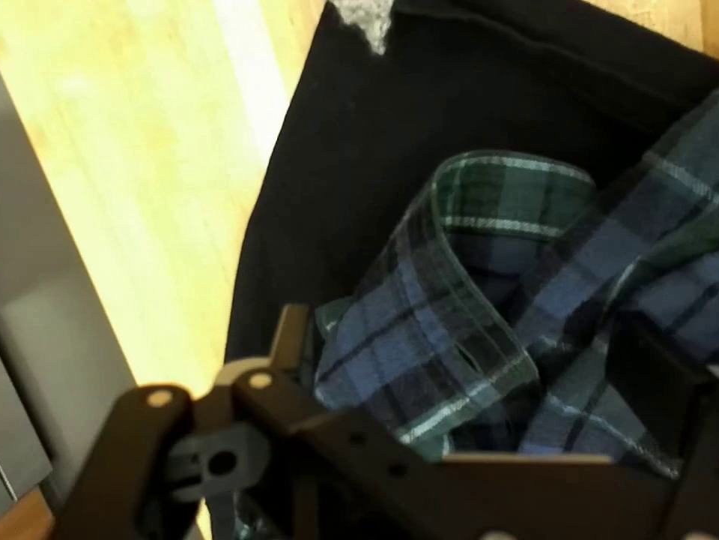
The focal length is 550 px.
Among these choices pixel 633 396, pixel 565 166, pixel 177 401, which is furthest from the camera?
pixel 565 166

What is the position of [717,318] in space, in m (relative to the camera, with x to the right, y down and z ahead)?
(0.123, 0.017, 0.188)

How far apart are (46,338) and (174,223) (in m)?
2.169

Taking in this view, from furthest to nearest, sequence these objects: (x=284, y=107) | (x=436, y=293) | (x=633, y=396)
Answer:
1. (x=284, y=107)
2. (x=436, y=293)
3. (x=633, y=396)

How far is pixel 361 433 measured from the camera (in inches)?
3.60

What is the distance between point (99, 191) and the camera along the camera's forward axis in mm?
364

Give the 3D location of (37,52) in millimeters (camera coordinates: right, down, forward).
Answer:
(-198, -134, 340)

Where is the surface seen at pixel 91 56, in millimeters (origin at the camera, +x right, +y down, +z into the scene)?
(-158, -126, 325)

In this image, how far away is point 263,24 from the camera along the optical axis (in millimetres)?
277

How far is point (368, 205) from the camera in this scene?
0.287m

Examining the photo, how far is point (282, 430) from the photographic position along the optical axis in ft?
0.318

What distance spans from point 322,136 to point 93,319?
79.46 inches

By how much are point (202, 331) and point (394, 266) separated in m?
0.200

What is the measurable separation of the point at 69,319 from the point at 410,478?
2.297 metres

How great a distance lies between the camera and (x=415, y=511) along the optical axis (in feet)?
0.239

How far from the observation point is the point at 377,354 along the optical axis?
0.223 m

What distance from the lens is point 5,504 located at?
89.59 inches

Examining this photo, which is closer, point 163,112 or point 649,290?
point 649,290

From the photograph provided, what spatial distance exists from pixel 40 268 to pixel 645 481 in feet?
7.567

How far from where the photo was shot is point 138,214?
0.358m

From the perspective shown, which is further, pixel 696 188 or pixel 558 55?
pixel 558 55

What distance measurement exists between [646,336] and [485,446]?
0.345 ft

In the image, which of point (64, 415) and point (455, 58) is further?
point (64, 415)
